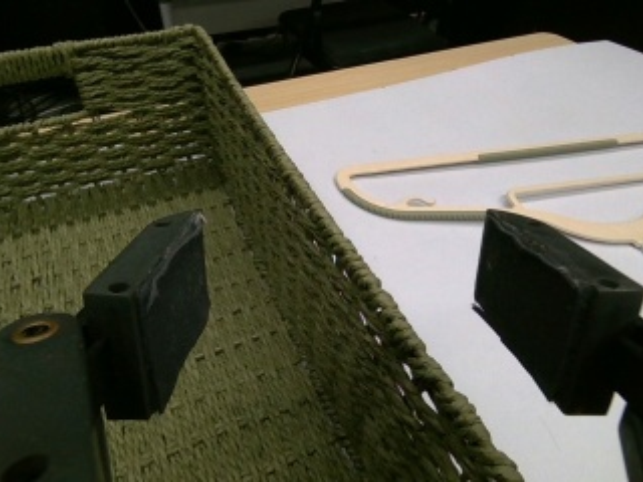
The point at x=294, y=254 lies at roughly 0.21 meters from the camera.
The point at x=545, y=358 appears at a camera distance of 0.08 meters.
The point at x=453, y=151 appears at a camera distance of 0.42 meters.
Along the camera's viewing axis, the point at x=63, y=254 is 0.31 meters out.
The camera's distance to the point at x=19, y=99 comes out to 1.70 meters.
